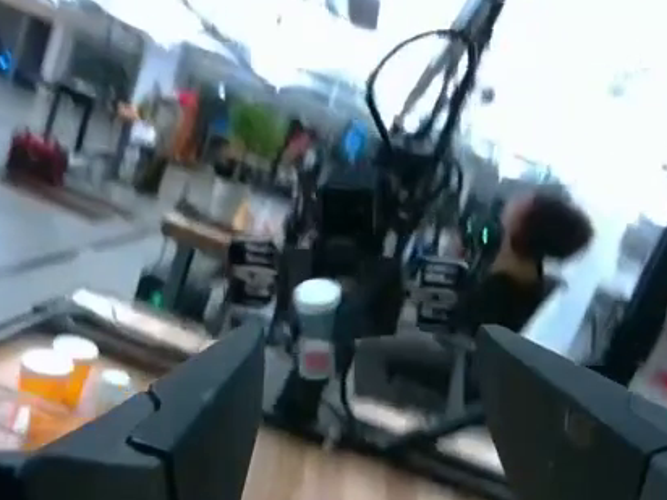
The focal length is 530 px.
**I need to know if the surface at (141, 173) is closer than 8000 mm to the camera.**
yep

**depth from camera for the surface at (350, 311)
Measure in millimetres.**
420 mm

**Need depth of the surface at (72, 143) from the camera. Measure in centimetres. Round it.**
524 cm

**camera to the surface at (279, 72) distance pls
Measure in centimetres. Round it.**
493 cm

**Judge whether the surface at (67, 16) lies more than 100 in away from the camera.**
yep

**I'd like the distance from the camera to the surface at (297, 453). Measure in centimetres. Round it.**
65 cm

